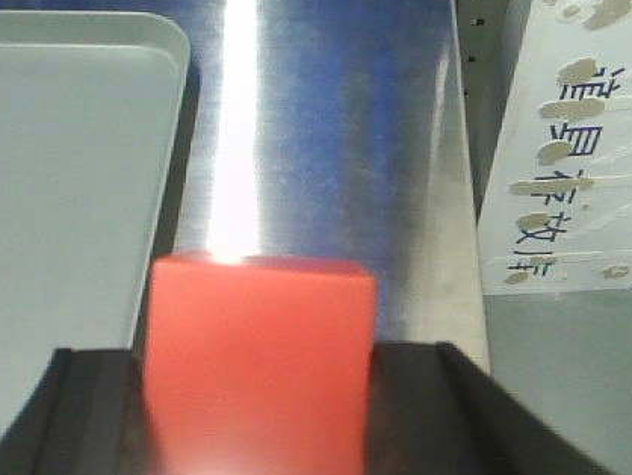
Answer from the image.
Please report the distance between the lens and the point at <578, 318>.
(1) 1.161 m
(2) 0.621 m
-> 1
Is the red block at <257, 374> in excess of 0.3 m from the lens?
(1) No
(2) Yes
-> 1
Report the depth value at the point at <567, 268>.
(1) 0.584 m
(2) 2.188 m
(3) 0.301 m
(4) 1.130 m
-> 4
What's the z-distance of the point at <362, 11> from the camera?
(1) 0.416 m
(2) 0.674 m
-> 1
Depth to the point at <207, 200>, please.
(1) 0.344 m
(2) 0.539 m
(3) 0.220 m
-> 1
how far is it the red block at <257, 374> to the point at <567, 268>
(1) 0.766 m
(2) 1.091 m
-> 2
